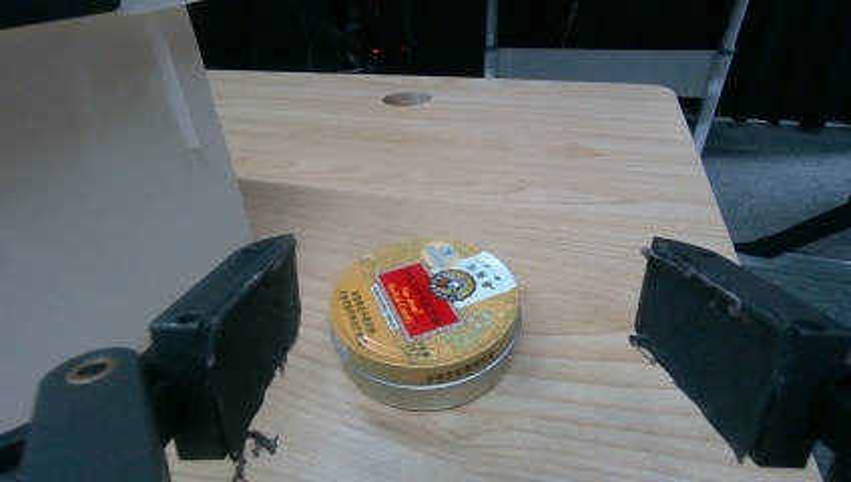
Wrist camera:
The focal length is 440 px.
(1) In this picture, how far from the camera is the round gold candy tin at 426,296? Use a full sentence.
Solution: Along the camera's viewing axis, the round gold candy tin at 426,296 is 0.163 metres out.
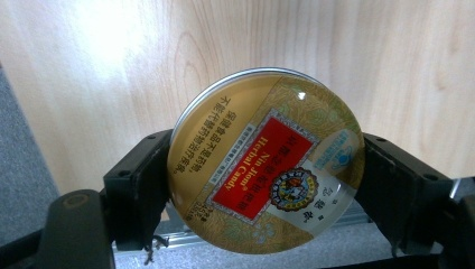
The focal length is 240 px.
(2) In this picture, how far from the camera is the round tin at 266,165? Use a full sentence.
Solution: Along the camera's viewing axis, the round tin at 266,165 is 0.080 metres out.
